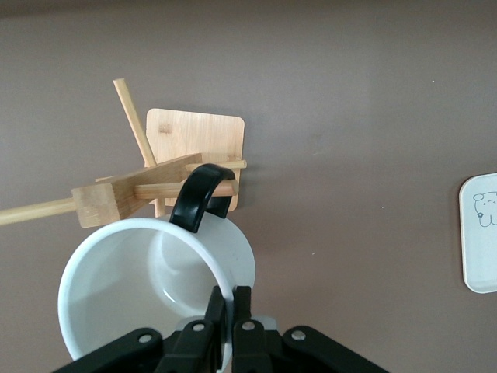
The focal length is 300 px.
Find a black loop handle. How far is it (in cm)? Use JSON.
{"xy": [194, 201], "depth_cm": 15.0}
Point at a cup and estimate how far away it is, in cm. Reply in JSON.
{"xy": [142, 272], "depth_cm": 20.0}
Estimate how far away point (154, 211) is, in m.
0.514
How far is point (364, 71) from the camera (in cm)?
48.3
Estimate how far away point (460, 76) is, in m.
0.486
